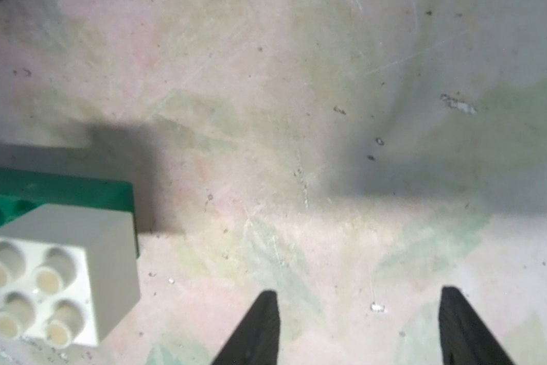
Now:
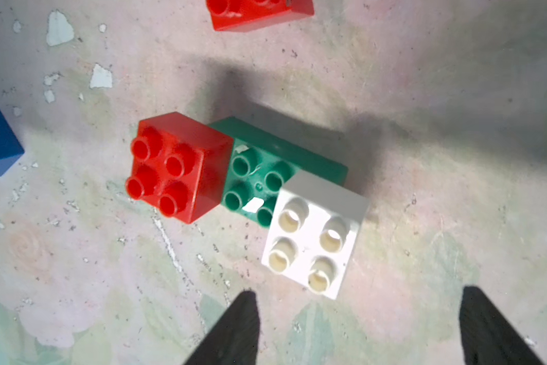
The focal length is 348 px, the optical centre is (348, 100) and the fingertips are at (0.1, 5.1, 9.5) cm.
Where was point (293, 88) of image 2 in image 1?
[41, 112]
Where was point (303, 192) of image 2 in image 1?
[11, 232]
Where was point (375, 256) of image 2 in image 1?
[196, 270]
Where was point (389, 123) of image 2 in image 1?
[153, 118]
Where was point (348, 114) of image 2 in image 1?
[108, 122]
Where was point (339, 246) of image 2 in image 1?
[61, 283]
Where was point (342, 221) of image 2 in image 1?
[62, 251]
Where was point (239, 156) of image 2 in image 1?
out of view
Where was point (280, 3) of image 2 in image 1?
out of view
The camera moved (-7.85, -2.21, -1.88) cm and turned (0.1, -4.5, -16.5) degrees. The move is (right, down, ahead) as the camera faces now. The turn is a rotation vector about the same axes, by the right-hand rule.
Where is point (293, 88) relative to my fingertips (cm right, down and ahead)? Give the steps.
In image 1: (41, 112)
Lens distortion: small
Corrected for the turn = (41, 112) rotated by (-0.1, 4.5, 16.5) degrees = (95, 33)
Parallax in x = 95 - 293 = -198 px
Pixels from centre = 95 - 348 = -253 px
Depth = (focal length * move right - pixels from centre * move ahead) / parallax = (348 * (-7.85) - (-253) * (-1.88)) / (-198) = (-2731.8 - 475.64) / (-198) = -3207.44 / (-198) = 16.2 cm
Right of the camera = (x - centre x) * depth / focal length = (293 - 348) * 16.2 / 348 = -2.6 cm
Down from the camera = (y - centre y) * depth / focal length = (88 - 100) * 16.2 / 348 = -0.6 cm
From the fingertips = (right, down, depth) - fingertips = (-2.6, -0.6, 16.2) - (0.1, 5.1, 9.5) = (-2.7, -5.7, 6.7) cm
Between the fingers? no
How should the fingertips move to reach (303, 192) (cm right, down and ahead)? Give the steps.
In image 1: (11, 232)
Lens distortion: small
Corrected for the turn = (11, 232) rotated by (-0.1, 4.5, 16.5) degrees = (39, 133)
Parallax in x = 39 - 303 = -264 px
Pixels from centre = 39 - 348 = -309 px
Depth = (focal length * move right - pixels from centre * move ahead) / parallax = (348 * (-7.85) - (-309) * (-1.88)) / (-264) = (-2731.8 - 580.92) / (-264) = -3312.72 / (-264) = 12.5 cm
Right of the camera ≈ -1.6 cm
Down from the camera ≈ 3.1 cm
From the fingertips = (right, down, depth) - fingertips = (-1.6, 3.1, 12.5) - (0.1, 5.1, 9.5) = (-1.7, -2.0, 3.0) cm
Between the fingers? no
